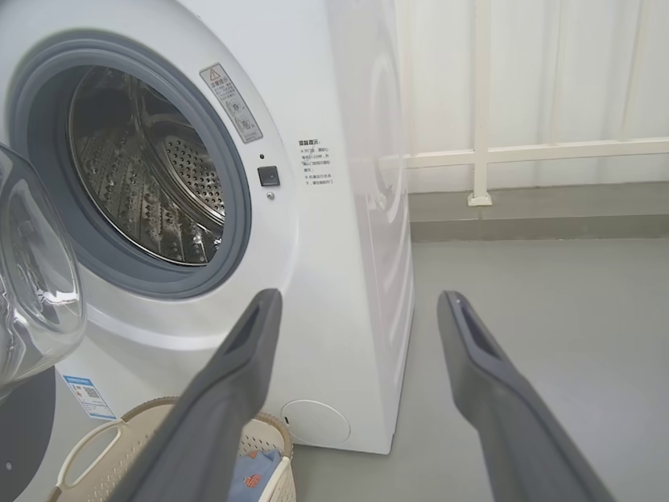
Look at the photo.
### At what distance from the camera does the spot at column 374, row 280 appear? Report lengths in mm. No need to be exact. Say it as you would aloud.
Four hundred ninety-eight millimetres.

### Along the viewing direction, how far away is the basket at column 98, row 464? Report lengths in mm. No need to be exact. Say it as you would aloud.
Five hundred fifty-three millimetres.

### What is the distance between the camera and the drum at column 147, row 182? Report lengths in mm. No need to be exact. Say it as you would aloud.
Eight hundred sixty-eight millimetres.

